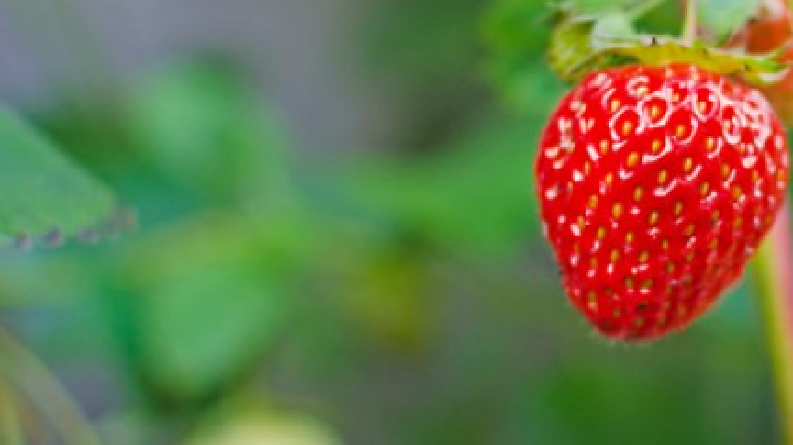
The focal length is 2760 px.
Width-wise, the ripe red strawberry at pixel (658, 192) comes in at 1.2 inches.
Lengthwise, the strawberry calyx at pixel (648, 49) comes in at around 1.0 inches.
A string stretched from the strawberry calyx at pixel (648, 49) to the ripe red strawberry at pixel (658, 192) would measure 0.6 inches.
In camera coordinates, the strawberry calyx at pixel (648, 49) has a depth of 11.7 inches.
